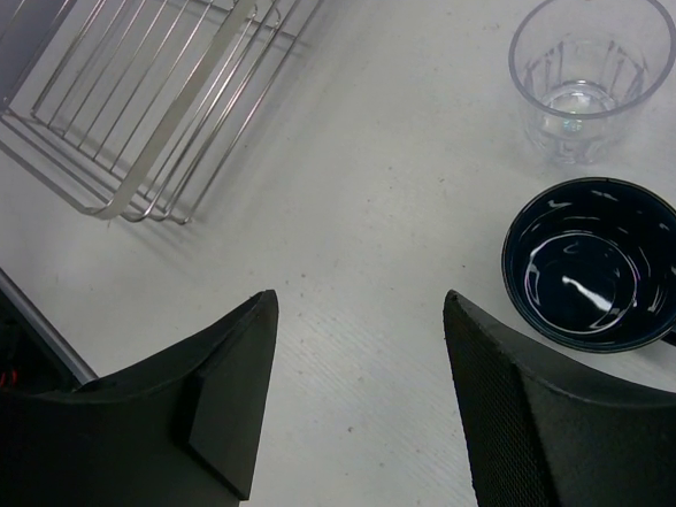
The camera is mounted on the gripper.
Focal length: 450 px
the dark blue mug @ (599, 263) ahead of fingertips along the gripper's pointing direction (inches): 3.6
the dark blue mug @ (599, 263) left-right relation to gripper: right
